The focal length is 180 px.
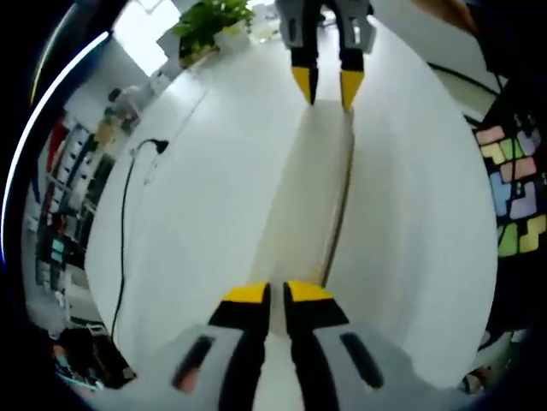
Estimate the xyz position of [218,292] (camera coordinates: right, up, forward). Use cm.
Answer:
(-6.5, -9.6, 16.9)

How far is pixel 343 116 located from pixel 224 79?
0.431m

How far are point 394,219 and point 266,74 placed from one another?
38.4cm

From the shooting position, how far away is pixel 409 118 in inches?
6.66

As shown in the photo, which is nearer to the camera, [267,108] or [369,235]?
[369,235]

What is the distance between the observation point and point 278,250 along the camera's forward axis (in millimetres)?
132

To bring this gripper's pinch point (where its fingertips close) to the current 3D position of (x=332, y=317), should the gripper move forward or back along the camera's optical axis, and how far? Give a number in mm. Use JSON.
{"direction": "back", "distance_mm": 59}

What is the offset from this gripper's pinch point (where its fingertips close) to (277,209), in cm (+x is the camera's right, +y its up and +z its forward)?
(0.2, 4.6, 2.1)

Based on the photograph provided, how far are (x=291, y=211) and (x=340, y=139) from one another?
82mm

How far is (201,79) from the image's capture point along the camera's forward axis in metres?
0.517

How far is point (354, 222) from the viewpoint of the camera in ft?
0.499

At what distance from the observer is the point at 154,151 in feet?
1.242

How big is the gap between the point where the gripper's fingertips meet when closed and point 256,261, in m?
0.018

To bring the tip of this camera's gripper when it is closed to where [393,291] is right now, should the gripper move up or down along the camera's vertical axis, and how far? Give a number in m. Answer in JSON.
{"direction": "down", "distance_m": 0.024}

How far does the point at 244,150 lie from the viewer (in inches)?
9.42

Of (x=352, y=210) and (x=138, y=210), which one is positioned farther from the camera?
(x=138, y=210)

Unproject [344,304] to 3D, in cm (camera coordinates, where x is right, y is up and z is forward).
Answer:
(5.6, -8.5, 12.6)

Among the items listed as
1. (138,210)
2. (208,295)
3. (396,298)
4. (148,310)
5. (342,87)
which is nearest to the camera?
(396,298)

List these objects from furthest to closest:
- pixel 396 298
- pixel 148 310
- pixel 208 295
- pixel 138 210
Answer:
pixel 138 210 → pixel 148 310 → pixel 208 295 → pixel 396 298

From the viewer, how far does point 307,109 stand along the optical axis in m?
0.178

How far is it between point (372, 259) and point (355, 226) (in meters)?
0.034

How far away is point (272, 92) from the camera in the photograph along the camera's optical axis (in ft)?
0.927

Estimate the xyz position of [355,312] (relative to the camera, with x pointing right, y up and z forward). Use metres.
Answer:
(0.065, -0.092, 0.120)

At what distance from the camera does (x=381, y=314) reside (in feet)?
0.362

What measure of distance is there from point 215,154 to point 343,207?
0.203 m

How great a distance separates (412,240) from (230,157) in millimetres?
243

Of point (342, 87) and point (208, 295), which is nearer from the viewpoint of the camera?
point (342, 87)
